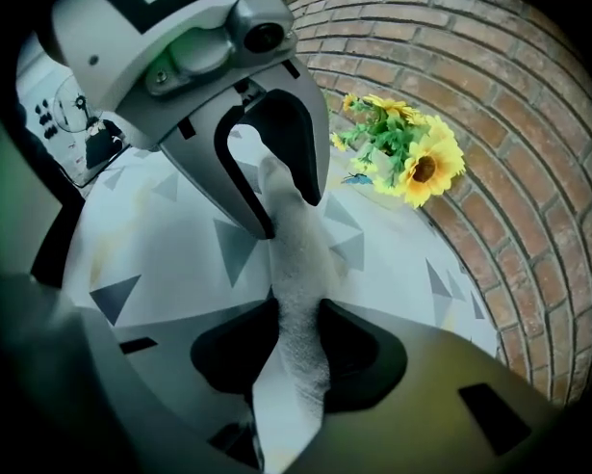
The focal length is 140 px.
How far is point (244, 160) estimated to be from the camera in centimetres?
22.3

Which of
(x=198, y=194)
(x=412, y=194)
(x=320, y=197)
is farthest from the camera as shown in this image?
(x=198, y=194)

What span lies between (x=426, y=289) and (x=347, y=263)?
0.13 m

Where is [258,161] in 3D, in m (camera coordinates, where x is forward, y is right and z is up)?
(0.228, -0.065, 0.129)

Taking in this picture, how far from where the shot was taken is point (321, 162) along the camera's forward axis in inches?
4.07

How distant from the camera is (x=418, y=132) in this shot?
119 millimetres

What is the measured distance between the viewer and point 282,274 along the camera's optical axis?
11.2 cm

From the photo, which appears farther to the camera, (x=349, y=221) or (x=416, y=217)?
(x=416, y=217)

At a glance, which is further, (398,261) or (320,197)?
(398,261)

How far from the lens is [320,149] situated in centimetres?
9.8

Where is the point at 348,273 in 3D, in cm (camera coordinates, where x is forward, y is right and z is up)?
(14.6, 5.6, -3.8)

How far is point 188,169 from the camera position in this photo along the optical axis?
0.06 meters

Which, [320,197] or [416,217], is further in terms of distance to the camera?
[416,217]

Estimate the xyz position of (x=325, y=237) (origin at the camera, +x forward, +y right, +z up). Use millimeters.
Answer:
(166, 35, -1)

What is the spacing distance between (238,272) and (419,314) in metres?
0.21

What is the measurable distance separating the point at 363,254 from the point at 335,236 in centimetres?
4.0

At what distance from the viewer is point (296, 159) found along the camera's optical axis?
11.0 centimetres

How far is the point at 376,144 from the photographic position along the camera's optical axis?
0.15 m

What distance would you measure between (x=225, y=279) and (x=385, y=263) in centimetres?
17.8

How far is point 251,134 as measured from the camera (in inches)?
11.42

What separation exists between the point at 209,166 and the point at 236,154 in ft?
0.67

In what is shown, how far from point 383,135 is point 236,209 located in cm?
18.2

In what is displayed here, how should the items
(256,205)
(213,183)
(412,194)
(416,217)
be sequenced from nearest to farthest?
(213,183) → (256,205) → (412,194) → (416,217)
